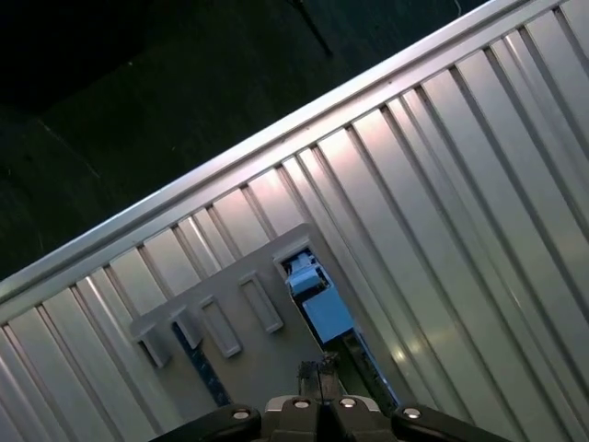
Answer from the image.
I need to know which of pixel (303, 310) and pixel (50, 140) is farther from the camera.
Pixel (50, 140).

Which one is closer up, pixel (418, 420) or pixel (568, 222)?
Pixel (418, 420).

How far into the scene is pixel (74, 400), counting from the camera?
36.2 centimeters.

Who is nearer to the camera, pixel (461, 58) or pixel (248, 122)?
Pixel (461, 58).

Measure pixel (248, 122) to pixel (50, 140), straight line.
63.1 centimeters.

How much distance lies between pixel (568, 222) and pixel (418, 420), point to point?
36.1 centimeters.

